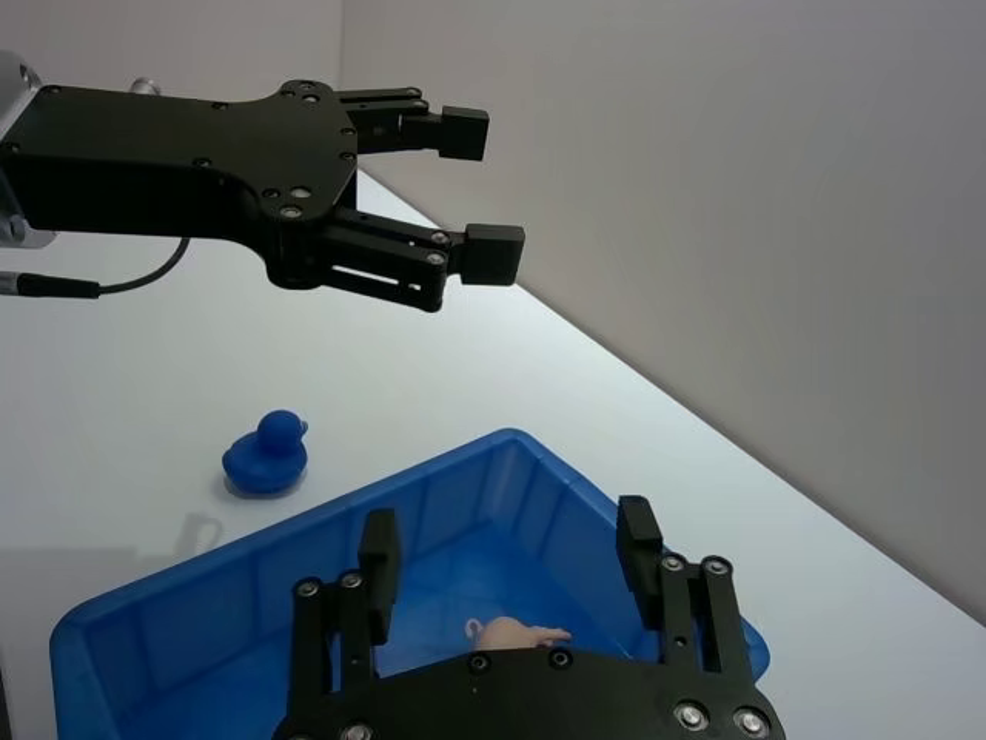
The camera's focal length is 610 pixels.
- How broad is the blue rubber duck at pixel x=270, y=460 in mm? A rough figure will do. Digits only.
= 56
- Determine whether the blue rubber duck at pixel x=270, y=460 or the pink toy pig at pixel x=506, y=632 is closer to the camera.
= pink toy pig
